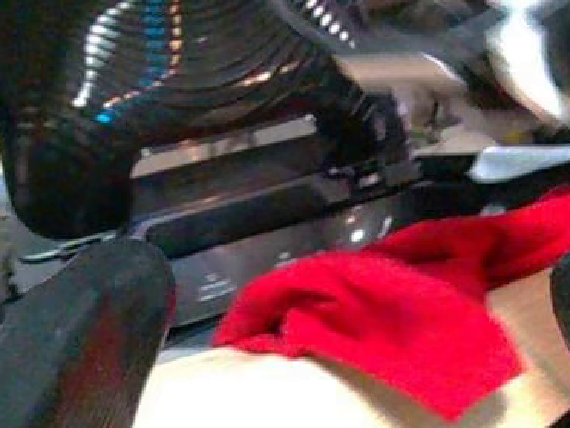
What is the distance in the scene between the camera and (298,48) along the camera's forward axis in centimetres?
73.6

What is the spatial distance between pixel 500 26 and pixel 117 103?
55.5 centimetres

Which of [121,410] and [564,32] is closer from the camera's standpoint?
[121,410]

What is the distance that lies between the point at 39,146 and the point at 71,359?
66.1 centimetres

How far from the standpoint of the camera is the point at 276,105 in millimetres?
729

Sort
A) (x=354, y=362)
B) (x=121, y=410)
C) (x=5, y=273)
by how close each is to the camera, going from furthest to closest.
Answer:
(x=5, y=273) → (x=354, y=362) → (x=121, y=410)

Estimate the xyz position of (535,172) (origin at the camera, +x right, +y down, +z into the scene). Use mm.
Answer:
(231, -38, 562)

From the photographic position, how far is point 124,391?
8.5 cm

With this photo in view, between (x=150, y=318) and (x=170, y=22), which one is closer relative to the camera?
(x=150, y=318)

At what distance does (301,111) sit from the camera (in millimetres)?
741

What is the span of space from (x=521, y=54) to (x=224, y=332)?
0.241 meters

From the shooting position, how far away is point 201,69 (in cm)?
71.1

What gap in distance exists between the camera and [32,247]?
68.5 cm

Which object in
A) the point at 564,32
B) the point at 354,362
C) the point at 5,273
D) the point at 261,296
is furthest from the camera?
the point at 5,273

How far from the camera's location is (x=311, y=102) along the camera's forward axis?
74.3 cm

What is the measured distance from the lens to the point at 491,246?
0.358 metres

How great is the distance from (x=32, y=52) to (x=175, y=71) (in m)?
0.154

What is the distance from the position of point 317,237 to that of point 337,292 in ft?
1.418

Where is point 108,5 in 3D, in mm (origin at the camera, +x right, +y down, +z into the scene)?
(-201, -237, 715)

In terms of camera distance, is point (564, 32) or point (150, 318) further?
point (564, 32)

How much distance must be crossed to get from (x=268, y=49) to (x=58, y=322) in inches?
27.19

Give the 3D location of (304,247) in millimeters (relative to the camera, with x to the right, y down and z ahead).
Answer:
(23, 41, 744)

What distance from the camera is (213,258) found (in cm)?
72.5
